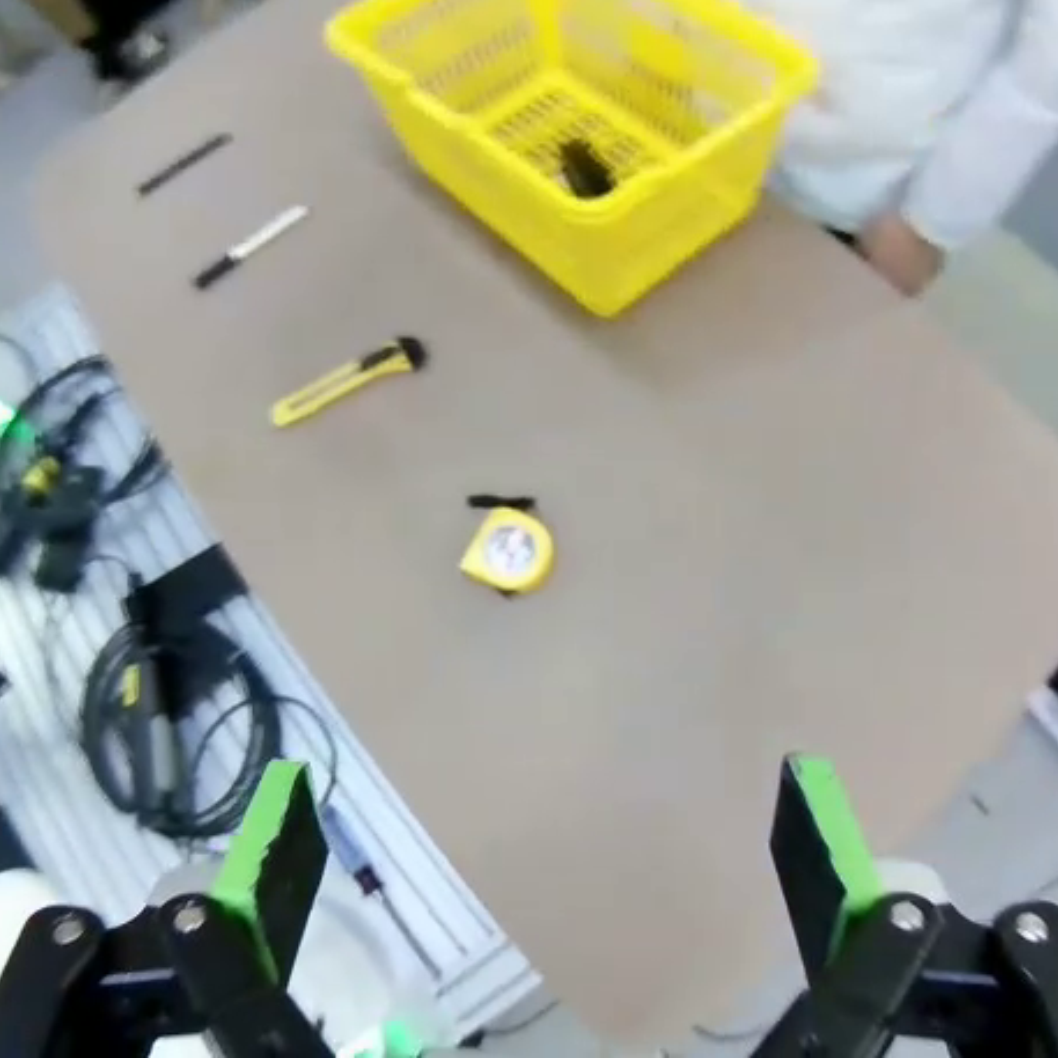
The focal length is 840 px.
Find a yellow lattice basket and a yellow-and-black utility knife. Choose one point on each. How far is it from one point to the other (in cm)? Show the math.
Yellow lattice basket: pixel (577, 109), depth ≈ 79.0 cm
Yellow-and-black utility knife: pixel (346, 378), depth ≈ 70.5 cm
Gap across the image ≈ 36.2 cm
Depth gap = 79.0 - 70.5 = 8.5 cm
Distance = √(gap across the image² + depth gap²) = √(36.2² + 8.5²) = 37.2 cm
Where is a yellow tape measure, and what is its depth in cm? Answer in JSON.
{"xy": [505, 549], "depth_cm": 62.2}
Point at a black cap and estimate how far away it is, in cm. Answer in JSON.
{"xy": [251, 246], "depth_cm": 78.1}
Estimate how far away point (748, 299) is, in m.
0.698
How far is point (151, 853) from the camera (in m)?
0.728
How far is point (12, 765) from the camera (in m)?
0.776
